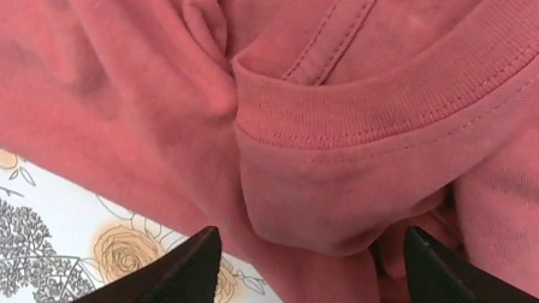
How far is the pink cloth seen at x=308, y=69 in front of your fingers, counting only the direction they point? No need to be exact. 29 millimeters.
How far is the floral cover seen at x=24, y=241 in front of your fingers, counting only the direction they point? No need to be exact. 48 millimeters.
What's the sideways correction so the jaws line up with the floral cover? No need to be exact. Left by 148 millimeters.
